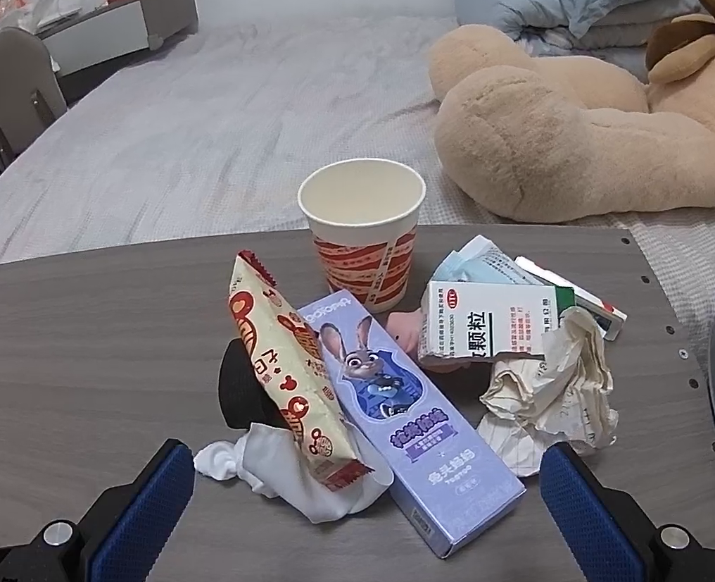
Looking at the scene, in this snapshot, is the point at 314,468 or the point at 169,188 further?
the point at 169,188

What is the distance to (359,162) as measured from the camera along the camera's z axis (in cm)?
26.4

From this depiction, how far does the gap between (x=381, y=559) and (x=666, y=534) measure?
14.9cm

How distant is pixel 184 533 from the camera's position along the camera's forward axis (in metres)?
0.186

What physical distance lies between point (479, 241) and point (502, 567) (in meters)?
0.194

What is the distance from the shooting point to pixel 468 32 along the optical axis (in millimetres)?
608

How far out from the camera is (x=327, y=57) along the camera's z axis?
101.5 centimetres

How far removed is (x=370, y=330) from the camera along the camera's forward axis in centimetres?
23.1

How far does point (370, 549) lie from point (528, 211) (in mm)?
382

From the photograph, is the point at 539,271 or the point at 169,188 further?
the point at 169,188

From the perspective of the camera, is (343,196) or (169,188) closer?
(343,196)

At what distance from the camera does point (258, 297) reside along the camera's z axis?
0.199 m

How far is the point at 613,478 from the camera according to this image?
7.41 inches

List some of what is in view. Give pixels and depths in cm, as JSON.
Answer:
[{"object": "purple rabbit box", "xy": [403, 413], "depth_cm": 19.4}, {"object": "bed", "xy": [228, 110], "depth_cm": 79.2}, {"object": "grey wooden table", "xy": [16, 359], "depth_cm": 27.1}, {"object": "white medicine box", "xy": [488, 320], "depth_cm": 20.0}, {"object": "large teddy bear", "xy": [670, 84], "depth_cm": 57.8}, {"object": "snack wrapper", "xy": [291, 371], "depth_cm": 17.3}]

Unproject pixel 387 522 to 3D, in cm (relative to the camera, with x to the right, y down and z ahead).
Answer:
(1.4, 11.2, 18.8)

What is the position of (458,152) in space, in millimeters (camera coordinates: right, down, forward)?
(103, -143, 421)

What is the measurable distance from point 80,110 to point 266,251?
107.9cm

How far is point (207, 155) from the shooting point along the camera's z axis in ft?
2.164
